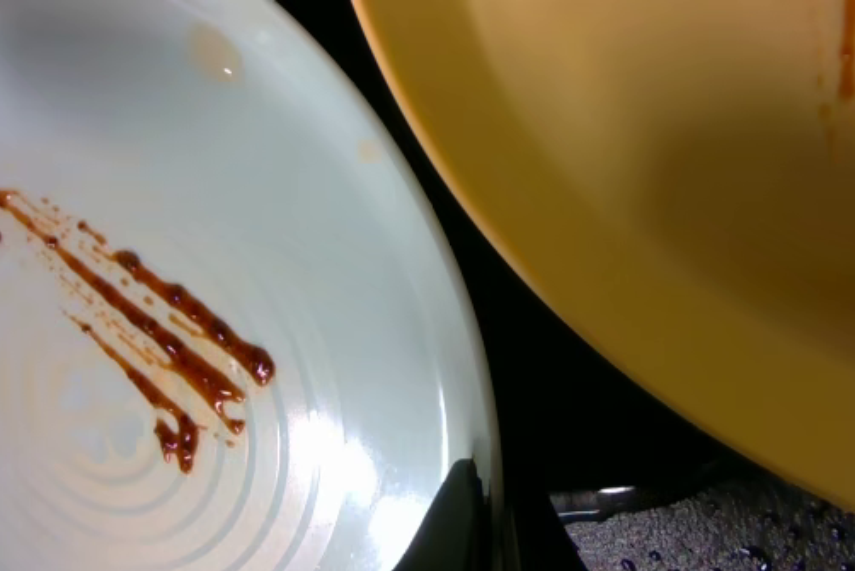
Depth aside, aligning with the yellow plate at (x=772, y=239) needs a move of 3.7cm right and 4.9cm up.
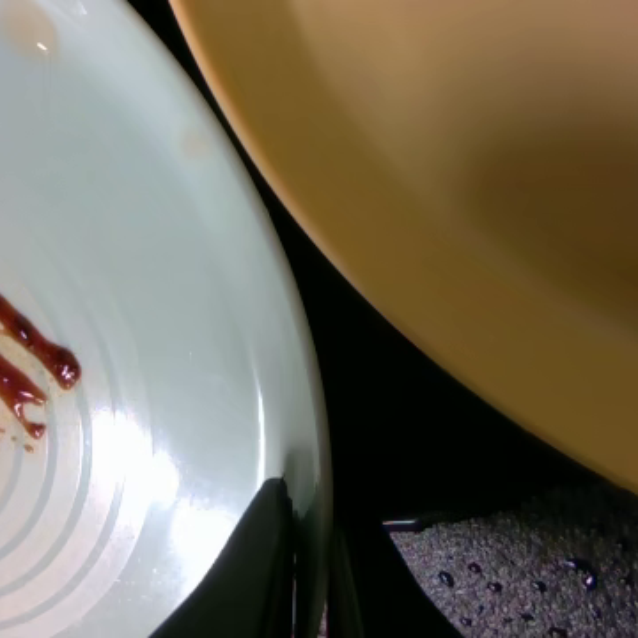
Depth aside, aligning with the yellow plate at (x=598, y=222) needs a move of 3.6cm right and 5.3cm up.
